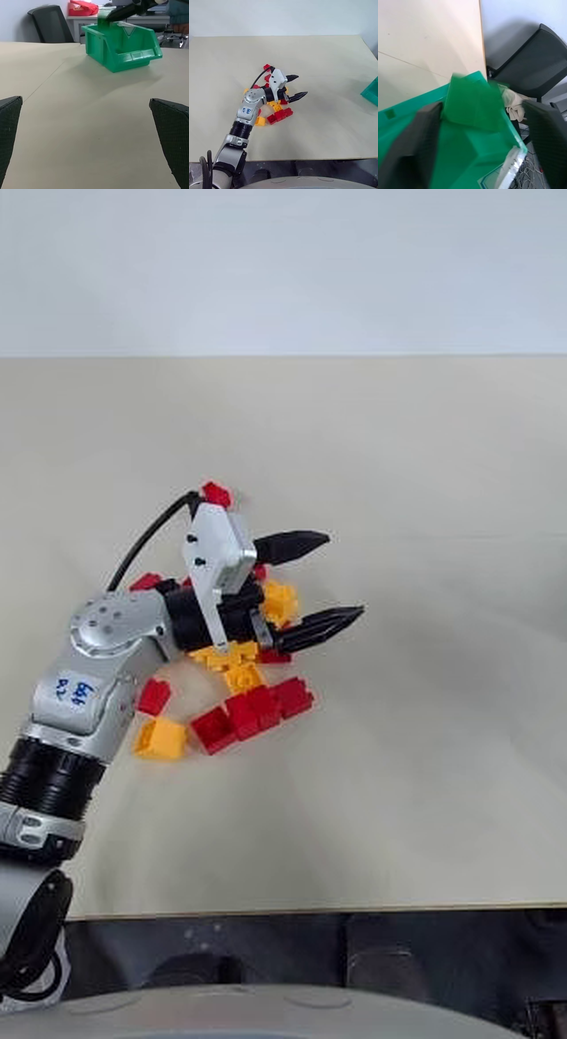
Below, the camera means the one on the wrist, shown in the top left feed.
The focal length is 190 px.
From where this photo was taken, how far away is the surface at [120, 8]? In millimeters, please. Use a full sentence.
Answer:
The distance between the lens and the surface at [120, 8] is 456 mm.
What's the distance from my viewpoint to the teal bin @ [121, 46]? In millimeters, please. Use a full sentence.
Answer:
Measured from the camera, the teal bin @ [121, 46] is 597 mm away.
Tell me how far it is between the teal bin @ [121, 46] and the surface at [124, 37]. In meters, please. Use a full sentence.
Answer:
The distance of the teal bin @ [121, 46] from the surface at [124, 37] is about 0.031 m.
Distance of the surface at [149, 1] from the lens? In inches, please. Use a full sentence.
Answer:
Measured from the camera, the surface at [149, 1] is 15.0 in away.
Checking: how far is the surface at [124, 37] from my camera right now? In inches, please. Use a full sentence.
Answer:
The surface at [124, 37] appears at a camera distance of 22.7 in.
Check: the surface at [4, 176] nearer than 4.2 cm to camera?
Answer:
no
